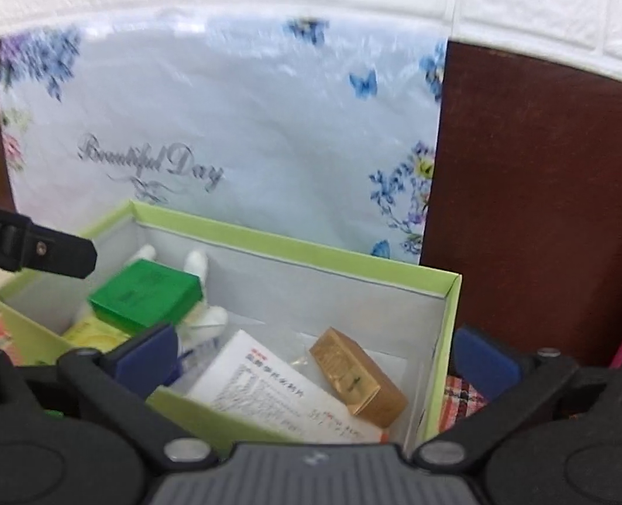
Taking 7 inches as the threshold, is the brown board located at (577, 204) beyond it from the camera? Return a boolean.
True
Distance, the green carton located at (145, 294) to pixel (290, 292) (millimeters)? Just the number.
110
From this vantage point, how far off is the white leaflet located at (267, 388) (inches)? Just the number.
9.2
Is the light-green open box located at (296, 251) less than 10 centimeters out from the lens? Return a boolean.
False
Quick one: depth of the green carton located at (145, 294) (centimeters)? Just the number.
28.6
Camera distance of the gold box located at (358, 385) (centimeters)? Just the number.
25.6
